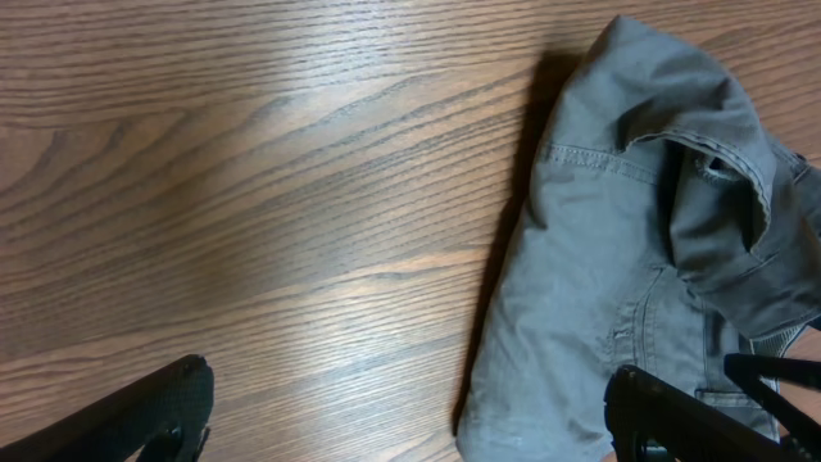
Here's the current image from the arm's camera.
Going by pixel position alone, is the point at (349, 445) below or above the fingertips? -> Below
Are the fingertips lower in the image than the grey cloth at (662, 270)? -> Yes
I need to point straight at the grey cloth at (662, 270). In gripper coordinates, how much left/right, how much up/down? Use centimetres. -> Right: 20.0 centimetres, down: 10.0 centimetres
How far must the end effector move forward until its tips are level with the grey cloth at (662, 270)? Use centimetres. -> 21.3 centimetres
